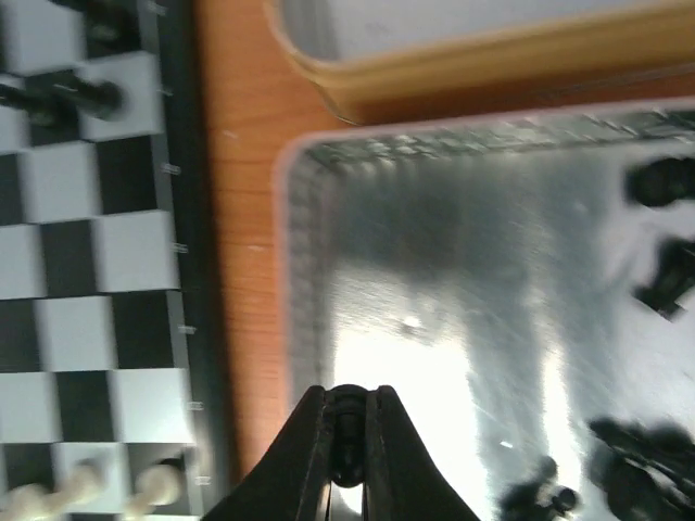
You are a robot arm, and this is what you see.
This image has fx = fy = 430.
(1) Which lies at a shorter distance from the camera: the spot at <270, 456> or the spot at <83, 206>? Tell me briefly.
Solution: Looks like the spot at <270, 456>.
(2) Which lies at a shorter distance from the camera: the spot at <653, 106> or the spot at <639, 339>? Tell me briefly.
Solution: Looks like the spot at <653, 106>.
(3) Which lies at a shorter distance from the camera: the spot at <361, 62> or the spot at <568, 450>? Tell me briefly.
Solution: Looks like the spot at <361, 62>.
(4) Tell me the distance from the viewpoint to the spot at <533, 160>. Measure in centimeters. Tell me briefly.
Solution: The camera is 15.9 cm from the spot at <533, 160>.
